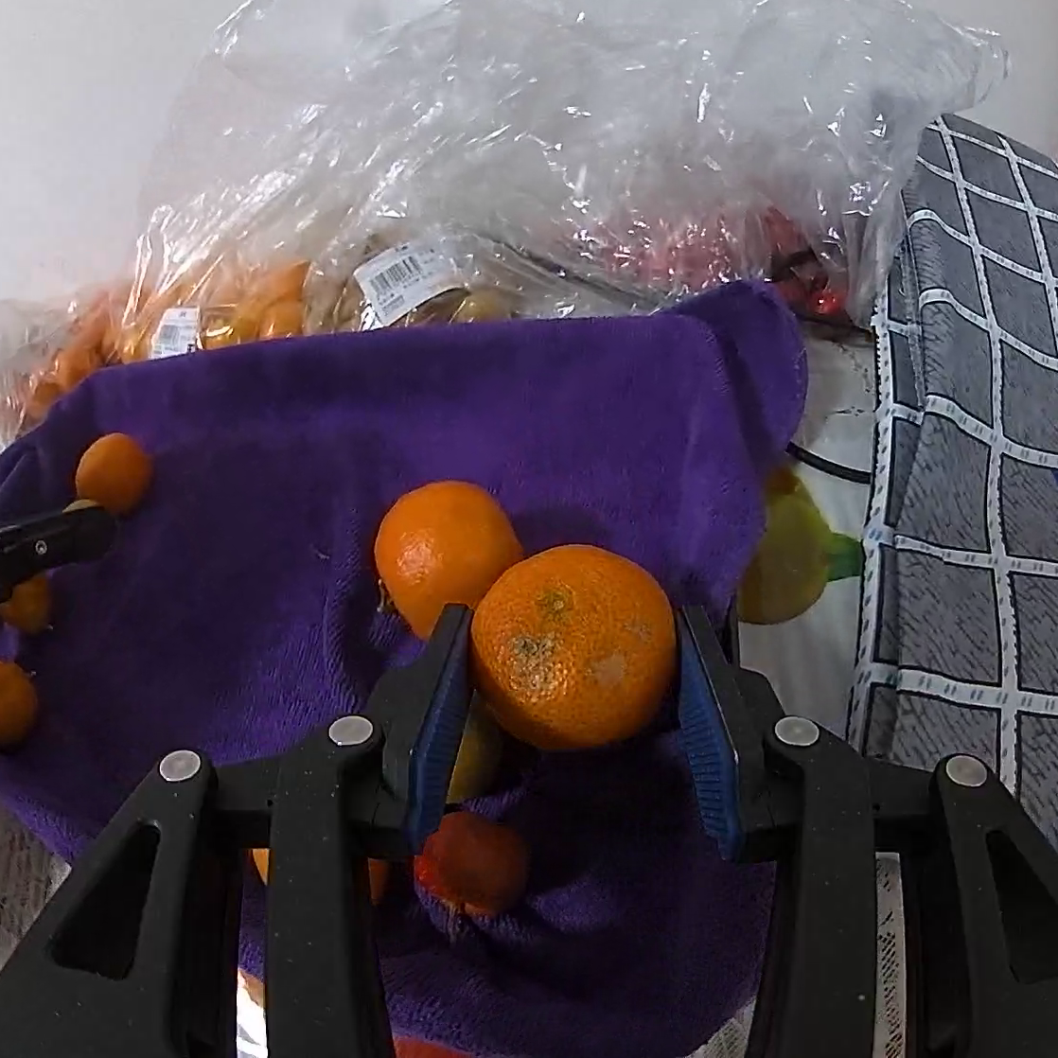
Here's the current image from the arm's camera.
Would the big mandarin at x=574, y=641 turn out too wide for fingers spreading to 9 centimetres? no
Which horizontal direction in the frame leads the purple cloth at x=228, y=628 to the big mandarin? right
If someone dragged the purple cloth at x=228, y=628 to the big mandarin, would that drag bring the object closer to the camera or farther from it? closer
